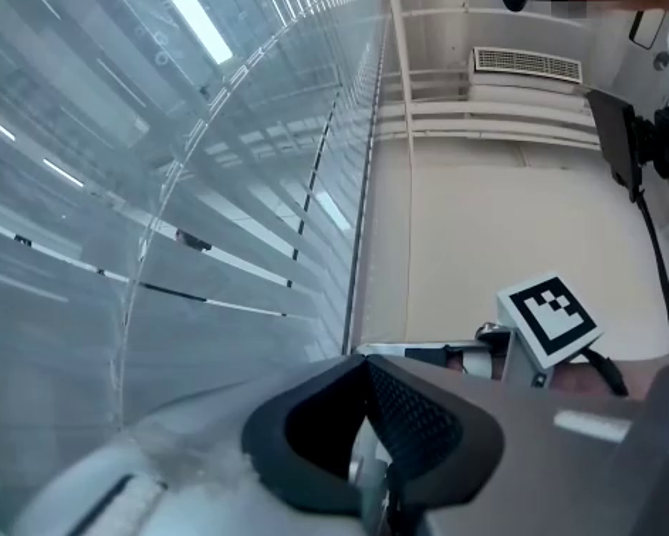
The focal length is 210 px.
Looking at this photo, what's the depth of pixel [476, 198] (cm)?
140.0 cm
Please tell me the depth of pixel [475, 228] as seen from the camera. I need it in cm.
135.0 cm
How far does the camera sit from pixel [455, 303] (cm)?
126.4 cm
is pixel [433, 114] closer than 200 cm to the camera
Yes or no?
yes
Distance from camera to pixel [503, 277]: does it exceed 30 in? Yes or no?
yes
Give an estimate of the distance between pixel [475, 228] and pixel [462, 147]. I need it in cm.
86.0 cm
